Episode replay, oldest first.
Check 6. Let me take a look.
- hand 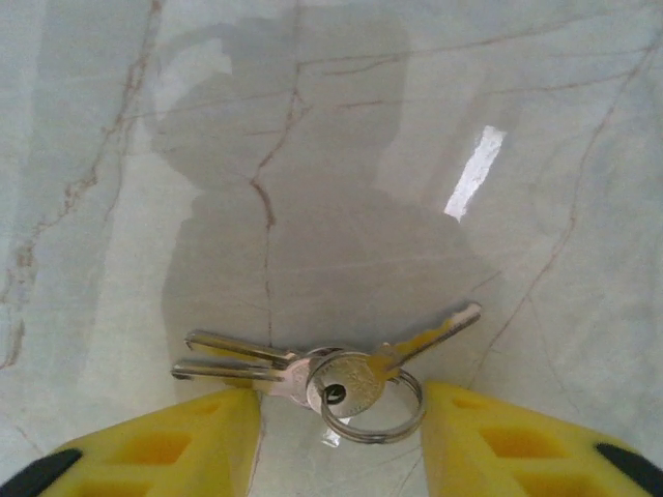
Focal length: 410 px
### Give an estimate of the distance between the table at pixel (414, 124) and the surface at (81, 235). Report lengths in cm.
6.3 cm

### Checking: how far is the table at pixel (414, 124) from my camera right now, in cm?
6.9 cm

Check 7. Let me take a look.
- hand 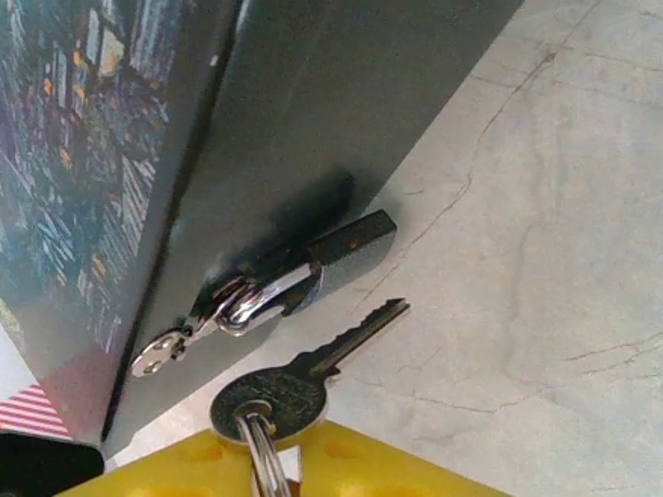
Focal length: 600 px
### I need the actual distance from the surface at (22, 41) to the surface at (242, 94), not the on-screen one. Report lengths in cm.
4.8 cm

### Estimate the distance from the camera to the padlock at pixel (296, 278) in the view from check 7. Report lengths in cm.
14.8 cm

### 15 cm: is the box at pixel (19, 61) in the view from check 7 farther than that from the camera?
No

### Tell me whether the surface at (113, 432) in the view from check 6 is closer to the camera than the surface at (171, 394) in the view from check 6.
Yes

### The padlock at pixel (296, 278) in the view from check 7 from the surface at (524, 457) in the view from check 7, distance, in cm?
9.1 cm

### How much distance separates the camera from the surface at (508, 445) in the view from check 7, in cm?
18.5 cm

